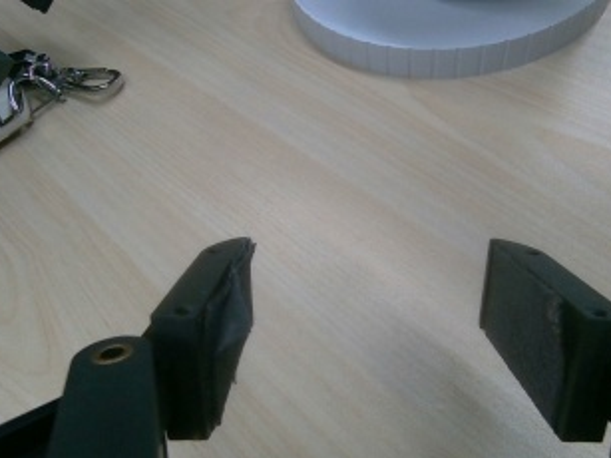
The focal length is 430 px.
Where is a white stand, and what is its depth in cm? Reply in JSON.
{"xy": [410, 38], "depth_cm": 19.6}
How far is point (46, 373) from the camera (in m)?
0.154
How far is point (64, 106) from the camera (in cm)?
22.9
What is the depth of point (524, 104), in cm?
18.4
